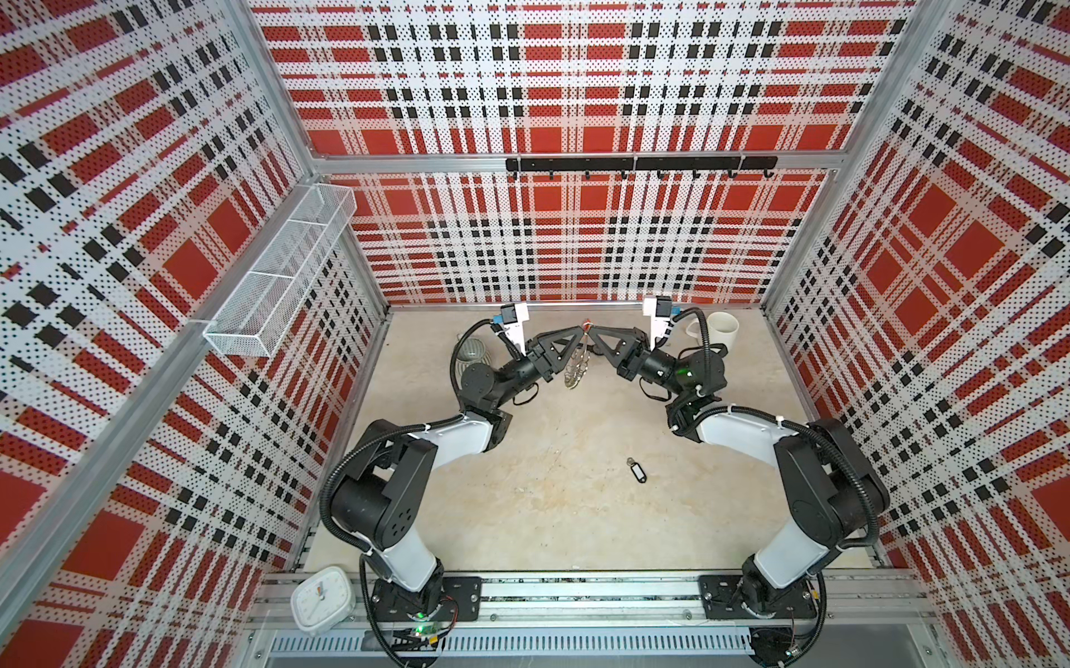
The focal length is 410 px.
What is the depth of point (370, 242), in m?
1.110
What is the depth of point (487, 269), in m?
1.215
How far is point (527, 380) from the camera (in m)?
0.713
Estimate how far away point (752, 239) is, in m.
1.116
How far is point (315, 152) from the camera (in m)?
0.912
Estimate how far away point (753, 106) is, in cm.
85.2
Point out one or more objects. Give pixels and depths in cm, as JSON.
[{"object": "black key fob", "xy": [635, 467], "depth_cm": 90.9}, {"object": "white wire mesh basket", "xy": [318, 223], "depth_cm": 82.2}]
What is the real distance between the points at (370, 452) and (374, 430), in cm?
2.7
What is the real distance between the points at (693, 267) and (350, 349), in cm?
100.4
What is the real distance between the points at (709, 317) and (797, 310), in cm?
27.1
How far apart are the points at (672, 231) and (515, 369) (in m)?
0.656
